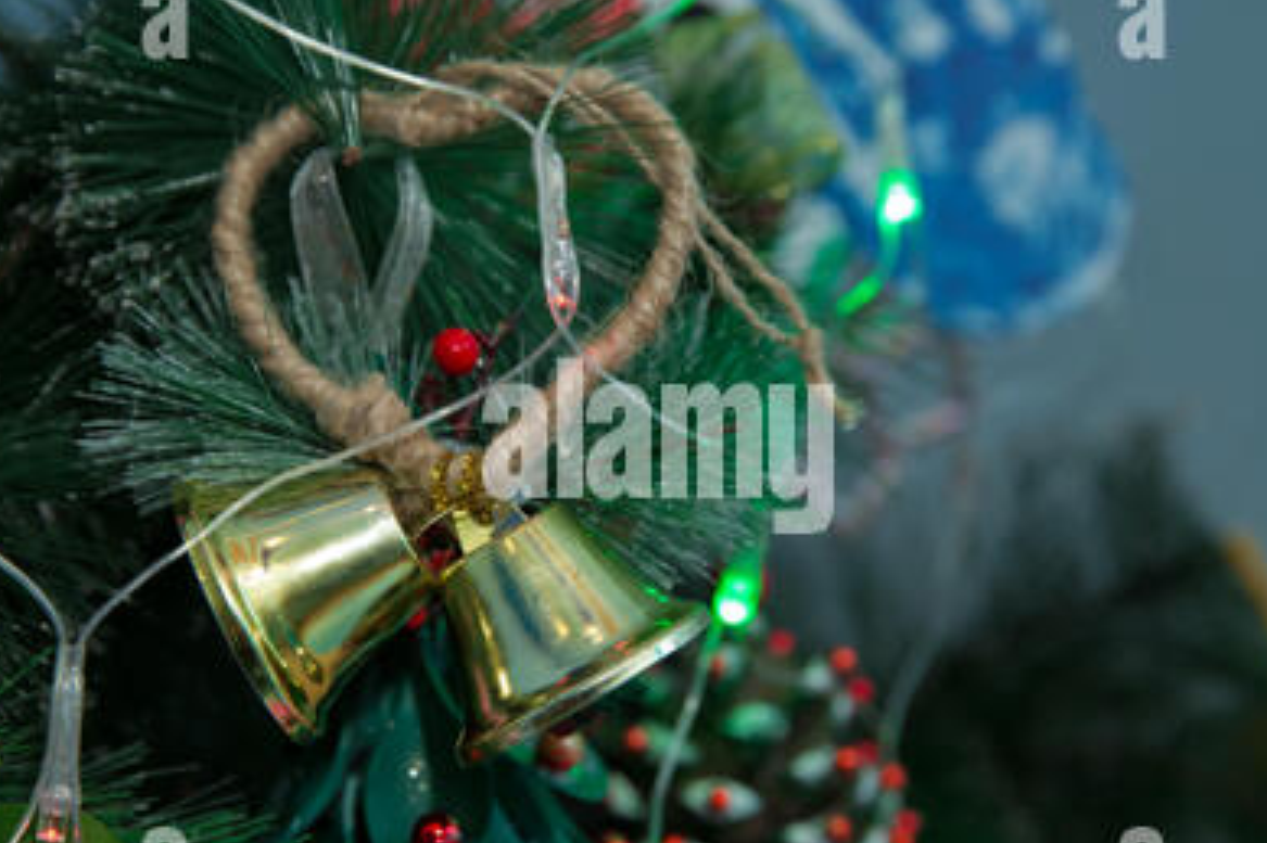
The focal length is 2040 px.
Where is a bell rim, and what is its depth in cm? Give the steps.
Location: (591, 685)
Opposite edges: (460, 760), (708, 613)
Size in the image = √((708 − 460)² + (760 − 613)²) = 288 px
Real size ≈ 4.2 cm
Depth = focal length × real size ÷ size in the image = 2040 × 4.2 ÷ 288 = 29.8 cm
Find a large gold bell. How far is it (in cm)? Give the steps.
Location: (548, 623)
Opposite edges: (460, 642), (701, 607)
Size in the image = √((701 − 460)² + (642 − 607)²) = 244 px
Real size ≈ 3.6 cm
Depth = focal length × real size ÷ size in the image = 2040 × 3.6 ÷ 244 = 30.1 cm
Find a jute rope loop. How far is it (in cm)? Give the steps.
Location: (447, 128)
Opposite edges: (226, 291), (708, 213)
Size in the image = √((708 − 226)² + (291 − 213)²) = 488 px
Real size ≈ 7.6 cm
Depth = focal length × real size ÷ size in the image = 2040 × 7.6 ÷ 488 = 31.8 cm
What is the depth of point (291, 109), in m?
0.323
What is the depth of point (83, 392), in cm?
33.6
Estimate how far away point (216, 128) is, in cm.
33.1
